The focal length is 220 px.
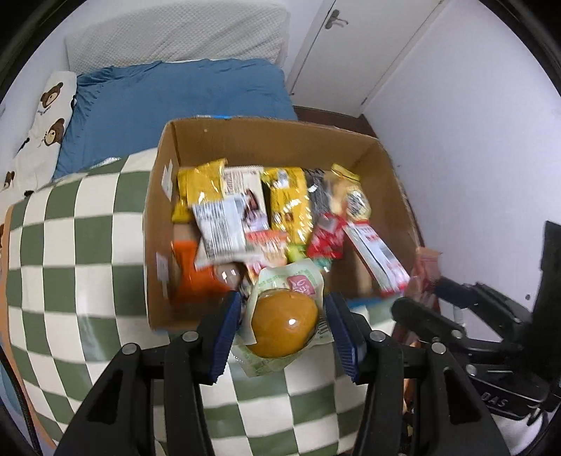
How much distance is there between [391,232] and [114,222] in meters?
0.417

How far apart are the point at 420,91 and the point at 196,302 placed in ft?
7.300

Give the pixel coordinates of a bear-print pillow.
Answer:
[42, 116]

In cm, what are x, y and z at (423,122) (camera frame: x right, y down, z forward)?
(127.7, -96.7, 139.3)

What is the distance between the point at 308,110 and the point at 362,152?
1.973 m

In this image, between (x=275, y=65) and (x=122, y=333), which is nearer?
(x=122, y=333)

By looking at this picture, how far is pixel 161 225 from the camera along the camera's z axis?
0.226 meters

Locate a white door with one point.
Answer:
(351, 46)

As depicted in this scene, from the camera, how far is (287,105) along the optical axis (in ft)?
3.594

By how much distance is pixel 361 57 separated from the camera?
4.486ft

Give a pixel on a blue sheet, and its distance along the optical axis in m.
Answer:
[175, 102], 0.833 m

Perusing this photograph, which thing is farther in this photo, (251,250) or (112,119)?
(112,119)

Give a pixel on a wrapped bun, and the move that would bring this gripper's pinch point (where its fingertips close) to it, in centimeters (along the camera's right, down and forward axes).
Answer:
(284, 323), offset (0.3, 1.2, -2.8)

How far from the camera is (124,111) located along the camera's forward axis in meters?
0.707

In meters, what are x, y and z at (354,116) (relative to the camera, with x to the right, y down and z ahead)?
(0.893, -1.379, 2.168)

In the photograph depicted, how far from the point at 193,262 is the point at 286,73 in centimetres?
192.5

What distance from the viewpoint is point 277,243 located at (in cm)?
28.0

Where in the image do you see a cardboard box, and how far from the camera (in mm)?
(158, 225), 215 mm

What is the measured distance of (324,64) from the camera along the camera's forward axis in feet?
4.723

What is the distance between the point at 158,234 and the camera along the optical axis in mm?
213

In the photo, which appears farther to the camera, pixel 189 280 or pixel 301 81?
pixel 301 81

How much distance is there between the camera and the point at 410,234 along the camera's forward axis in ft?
0.887
